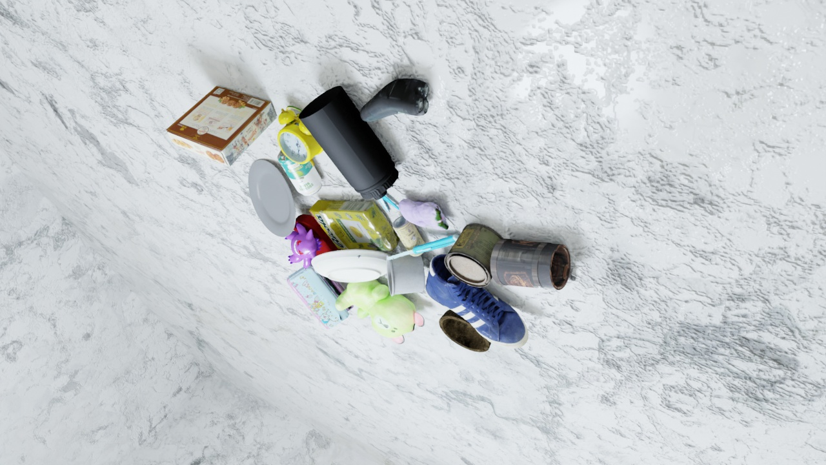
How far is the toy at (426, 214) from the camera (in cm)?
108.1
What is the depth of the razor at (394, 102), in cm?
90.2
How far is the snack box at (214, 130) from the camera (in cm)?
110.8
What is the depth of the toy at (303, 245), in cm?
131.8
